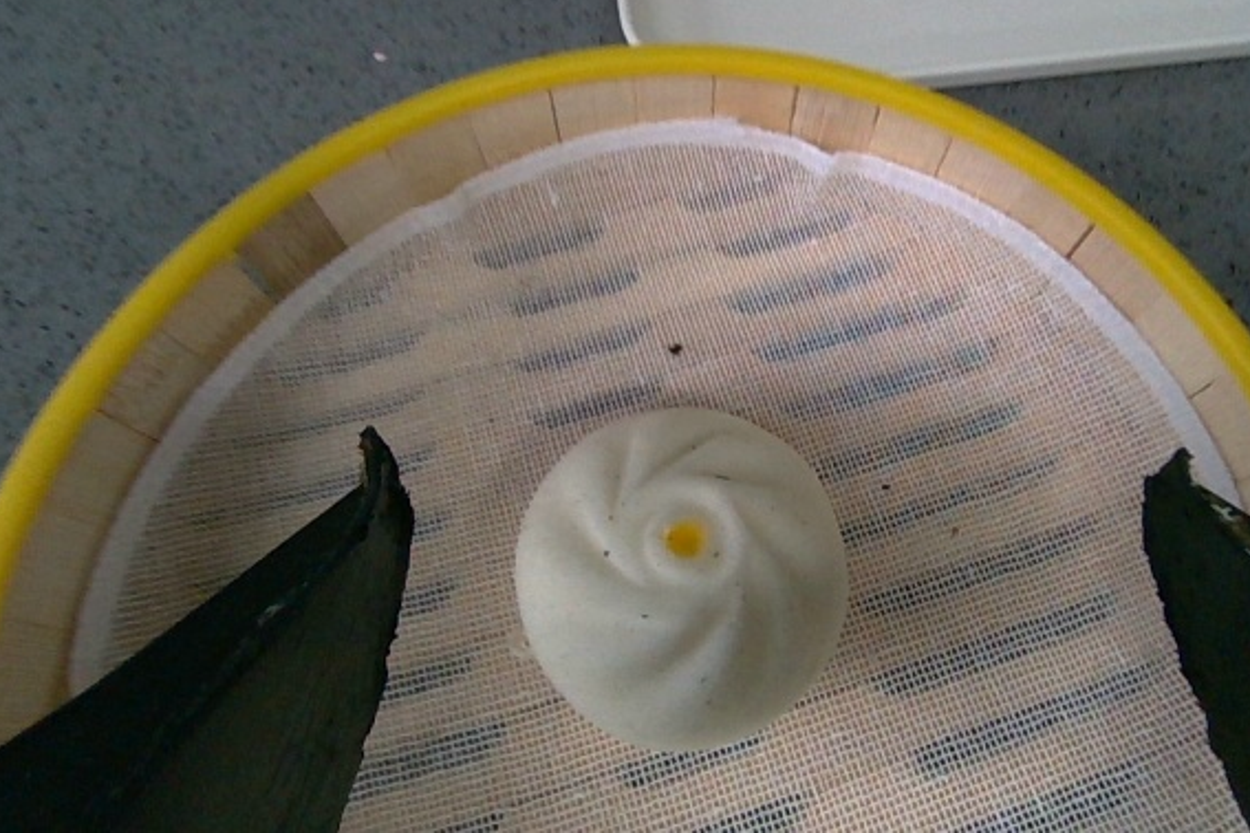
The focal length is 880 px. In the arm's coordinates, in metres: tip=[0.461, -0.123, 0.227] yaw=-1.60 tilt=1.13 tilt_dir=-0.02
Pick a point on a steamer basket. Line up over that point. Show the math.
Steamer basket: at (415, 150)
Going straight down, the gripper lands at: (751, 597)
Gap right in the picture ≈ -0.065 m
Gap up in the picture ≈ 0.086 m
Picture right, in the arm's axes = (cos(yaw), sin(yaw)) = (cos(-1.60), sin(-1.60)) = (-0.029, -1.000)
Picture up, in the arm's axes = (-sin(yaw), cos(yaw)) = (1.000, -0.029)
Move = gap right · picture right + gap up · picture up = -0.065 · (-0.029, -1.000) + 0.086 · (1.000, -0.029) = (0.088, 0.063) m
Target = tip + move = (0.461, -0.123) + (0.088, 0.063) = (0.549, -0.060) m
Distance to move = √(0.088² + 0.063²) = 0.108 m
Lined up before moving (within 0.02 m)? 0.108 ≥ 0.02, so no
